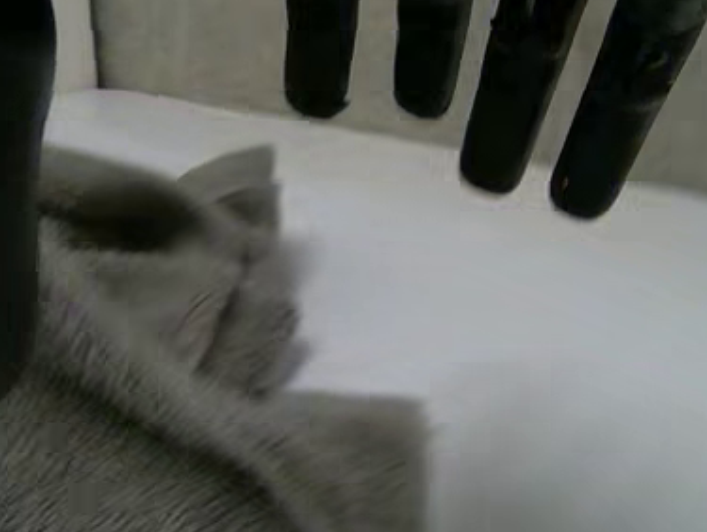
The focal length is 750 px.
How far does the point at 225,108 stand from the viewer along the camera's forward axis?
820 mm

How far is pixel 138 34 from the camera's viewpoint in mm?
875

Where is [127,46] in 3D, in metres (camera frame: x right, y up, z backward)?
(-0.271, 0.262, -0.891)

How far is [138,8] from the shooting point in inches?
33.97

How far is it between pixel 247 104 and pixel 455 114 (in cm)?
24.6

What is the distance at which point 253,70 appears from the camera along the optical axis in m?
0.795

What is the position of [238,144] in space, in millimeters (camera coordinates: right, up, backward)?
(-109, 114, -708)

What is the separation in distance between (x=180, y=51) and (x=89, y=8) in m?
0.144

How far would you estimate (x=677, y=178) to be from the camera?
594 mm

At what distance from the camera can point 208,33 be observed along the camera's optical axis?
0.814 m

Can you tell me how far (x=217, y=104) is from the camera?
0.833 metres

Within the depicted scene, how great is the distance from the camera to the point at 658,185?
602 mm

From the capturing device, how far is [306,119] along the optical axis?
2.516 feet

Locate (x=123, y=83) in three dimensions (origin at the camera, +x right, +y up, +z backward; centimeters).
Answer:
(-28.2, 22.2, -91.0)
